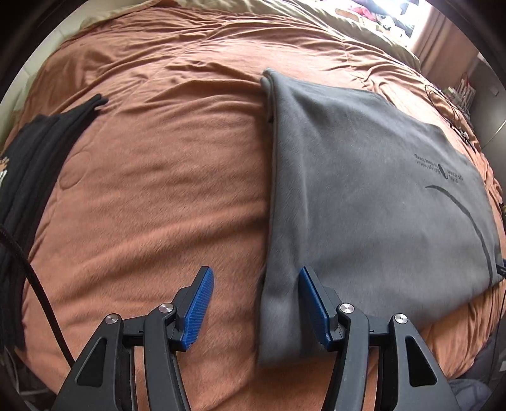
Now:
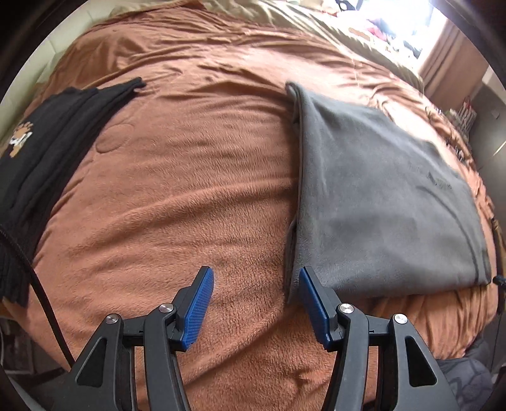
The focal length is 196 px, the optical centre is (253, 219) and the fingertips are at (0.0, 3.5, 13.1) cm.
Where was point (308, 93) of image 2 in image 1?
[285, 83]
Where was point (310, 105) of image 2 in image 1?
[287, 98]
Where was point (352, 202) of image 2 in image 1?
[345, 227]
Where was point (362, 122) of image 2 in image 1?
[358, 110]
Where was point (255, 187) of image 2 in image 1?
[215, 221]
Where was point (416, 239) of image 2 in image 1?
[427, 259]
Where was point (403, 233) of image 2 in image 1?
[410, 255]
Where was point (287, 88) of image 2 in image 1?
[262, 79]
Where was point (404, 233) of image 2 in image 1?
[412, 253]
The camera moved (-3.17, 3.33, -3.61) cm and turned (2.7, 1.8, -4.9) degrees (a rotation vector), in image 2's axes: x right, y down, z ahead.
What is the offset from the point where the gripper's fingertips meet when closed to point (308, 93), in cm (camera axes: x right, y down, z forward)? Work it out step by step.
In image 1: (285, 83)
Lens distortion: too large to triangulate
Estimated depth: about 22.5 cm
Right of the camera: about 7.6 cm
Down from the camera: about -17.6 cm
From the fingertips = (right, down, depth) - fingertips = (7.6, -17.6, 22.5) - (0.0, 3.5, 13.1) = (7.6, -21.1, 9.4) cm
Between the fingers? no
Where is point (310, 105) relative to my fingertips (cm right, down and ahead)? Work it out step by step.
In image 1: (287, 98)
Lens distortion: too large to triangulate
Estimated depth: about 20.5 cm
Right of the camera: about 7.0 cm
Down from the camera: about -14.1 cm
From the fingertips = (right, down, depth) - fingertips = (7.0, -14.1, 20.5) - (0.0, 3.5, 13.1) = (7.0, -17.6, 7.4) cm
Between the fingers? no
